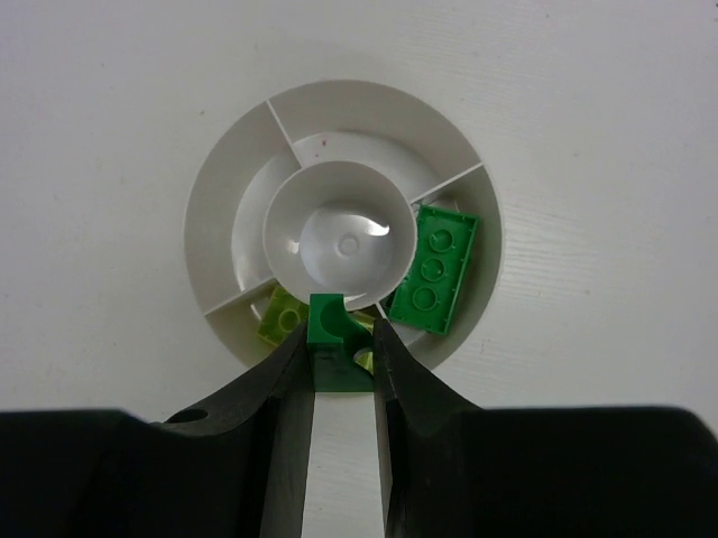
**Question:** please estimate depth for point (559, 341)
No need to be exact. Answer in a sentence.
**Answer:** Its depth is about 12 inches.

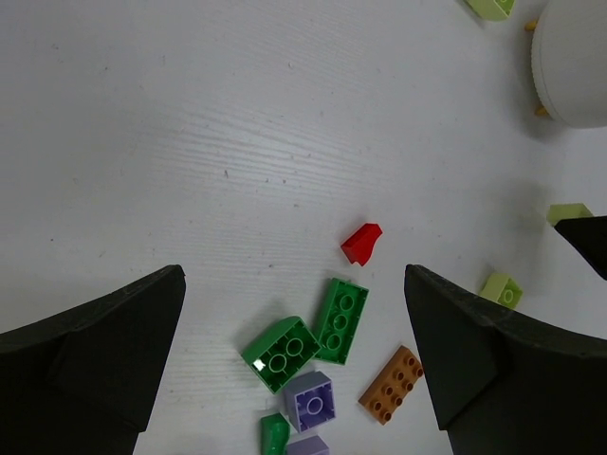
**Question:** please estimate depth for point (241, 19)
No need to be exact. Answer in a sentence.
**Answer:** Its depth is about 10 inches.

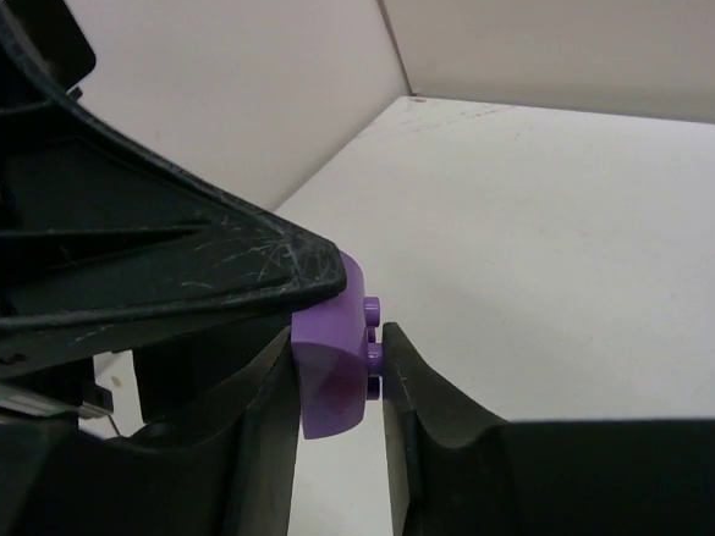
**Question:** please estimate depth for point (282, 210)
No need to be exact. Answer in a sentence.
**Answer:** Its depth is about 31 inches.

